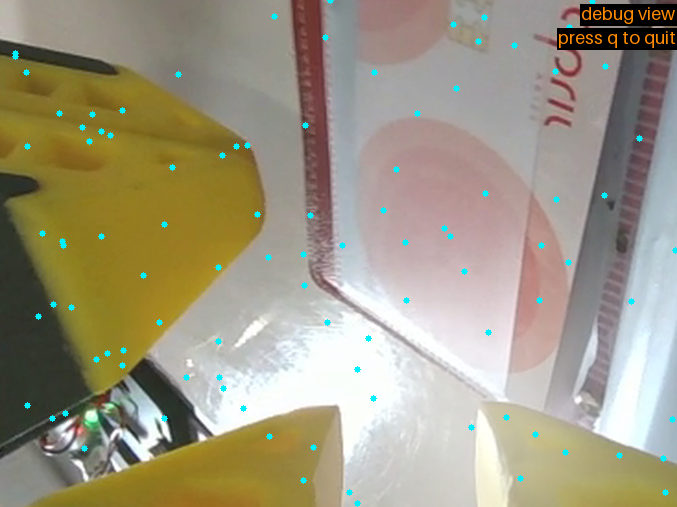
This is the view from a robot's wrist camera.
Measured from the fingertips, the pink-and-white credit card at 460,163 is 5.2 cm away.
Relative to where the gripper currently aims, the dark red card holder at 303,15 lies 2.3 cm to the left and 3.5 cm up.
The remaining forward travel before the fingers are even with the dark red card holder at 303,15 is 8.4 cm.
